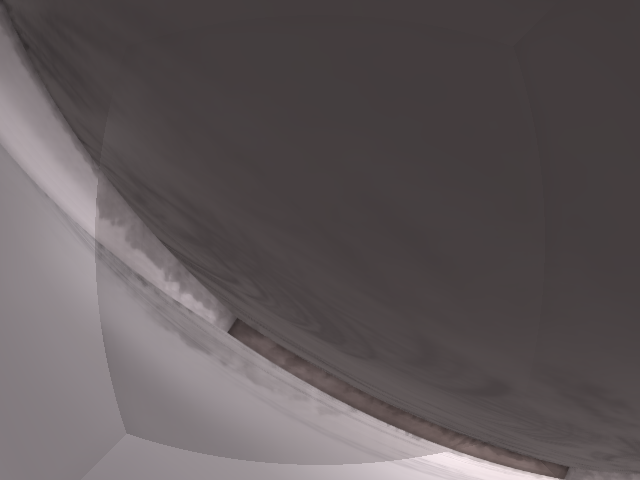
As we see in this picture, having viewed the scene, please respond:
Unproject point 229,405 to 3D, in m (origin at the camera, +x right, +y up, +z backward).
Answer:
(-0.072, -0.132, -0.194)

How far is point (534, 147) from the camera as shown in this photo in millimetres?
85

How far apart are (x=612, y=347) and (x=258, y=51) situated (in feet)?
1.035

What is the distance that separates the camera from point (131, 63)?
16.9 cm

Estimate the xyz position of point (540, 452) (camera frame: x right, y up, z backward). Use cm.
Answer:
(131.9, -127.1, -100.4)

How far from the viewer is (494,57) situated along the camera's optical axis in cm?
6.9

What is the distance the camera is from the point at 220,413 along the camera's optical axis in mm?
161

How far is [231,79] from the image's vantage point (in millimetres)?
141

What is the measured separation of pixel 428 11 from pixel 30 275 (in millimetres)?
228

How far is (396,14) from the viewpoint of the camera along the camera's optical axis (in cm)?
7.5

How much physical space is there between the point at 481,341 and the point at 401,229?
0.552 ft

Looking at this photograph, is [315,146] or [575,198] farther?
[315,146]

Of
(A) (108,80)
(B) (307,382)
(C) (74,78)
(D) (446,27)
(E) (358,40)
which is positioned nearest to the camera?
(D) (446,27)

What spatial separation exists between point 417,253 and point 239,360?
57.7 centimetres

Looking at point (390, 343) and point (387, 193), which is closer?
point (387, 193)

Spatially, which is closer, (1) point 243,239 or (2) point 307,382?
(1) point 243,239

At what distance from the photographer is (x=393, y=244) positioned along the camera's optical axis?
0.194 m

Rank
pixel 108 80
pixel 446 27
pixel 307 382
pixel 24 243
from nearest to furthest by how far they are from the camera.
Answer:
pixel 446 27 → pixel 24 243 → pixel 108 80 → pixel 307 382

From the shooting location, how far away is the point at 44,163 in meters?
0.448

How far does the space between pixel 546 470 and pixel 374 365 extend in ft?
10.547

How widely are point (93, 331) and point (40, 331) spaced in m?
0.059

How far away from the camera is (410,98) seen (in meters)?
0.102

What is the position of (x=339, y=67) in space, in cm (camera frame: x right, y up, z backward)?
(0.8, 7.3, -10.6)
